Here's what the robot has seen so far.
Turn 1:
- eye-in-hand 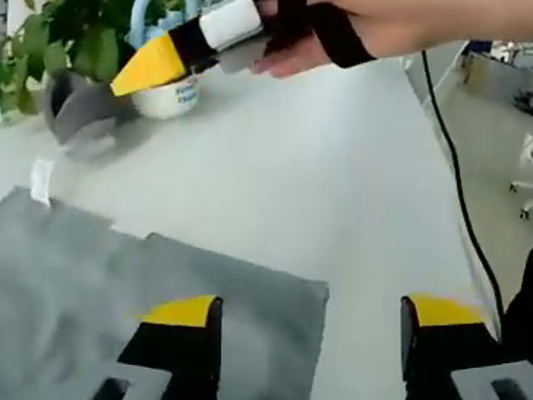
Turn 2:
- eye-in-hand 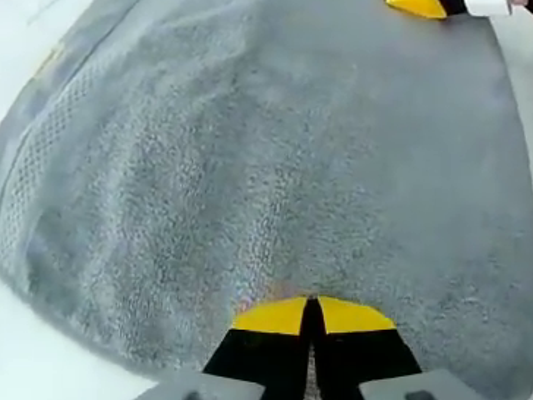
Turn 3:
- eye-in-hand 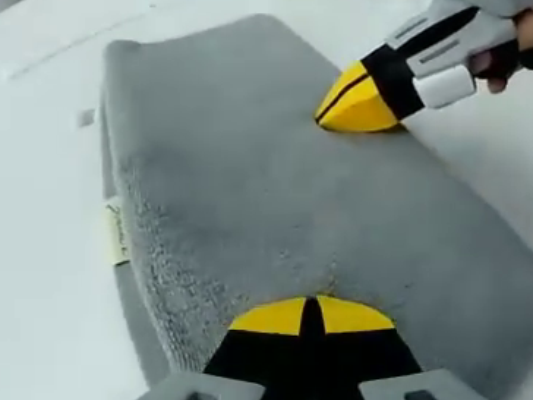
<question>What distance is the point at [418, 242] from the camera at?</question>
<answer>134 mm.</answer>
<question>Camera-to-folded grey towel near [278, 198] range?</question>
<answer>150 mm.</answer>
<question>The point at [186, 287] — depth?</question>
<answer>121 mm.</answer>
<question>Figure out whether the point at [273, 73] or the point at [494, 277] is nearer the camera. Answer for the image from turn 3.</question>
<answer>The point at [494, 277].</answer>
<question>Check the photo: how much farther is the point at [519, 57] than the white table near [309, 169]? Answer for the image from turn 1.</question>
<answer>3260 mm.</answer>
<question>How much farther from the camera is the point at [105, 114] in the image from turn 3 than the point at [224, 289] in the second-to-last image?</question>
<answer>69 mm.</answer>
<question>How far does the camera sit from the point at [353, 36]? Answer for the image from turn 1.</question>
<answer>190 mm.</answer>
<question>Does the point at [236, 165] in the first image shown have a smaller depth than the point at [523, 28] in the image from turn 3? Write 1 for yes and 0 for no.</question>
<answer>0</answer>
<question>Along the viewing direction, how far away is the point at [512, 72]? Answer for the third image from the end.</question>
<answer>3605 mm.</answer>
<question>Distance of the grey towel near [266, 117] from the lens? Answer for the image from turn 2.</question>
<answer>155 mm.</answer>
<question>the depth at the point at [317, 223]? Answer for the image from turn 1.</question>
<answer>267 mm.</answer>
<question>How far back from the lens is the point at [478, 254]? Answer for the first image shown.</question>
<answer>228 mm.</answer>
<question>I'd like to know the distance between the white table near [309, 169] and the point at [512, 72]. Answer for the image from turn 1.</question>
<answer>5535 mm.</answer>
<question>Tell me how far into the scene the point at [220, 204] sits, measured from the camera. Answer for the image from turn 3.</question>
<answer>147 mm.</answer>
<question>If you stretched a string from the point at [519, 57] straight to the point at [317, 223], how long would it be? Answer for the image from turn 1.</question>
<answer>5922 mm.</answer>
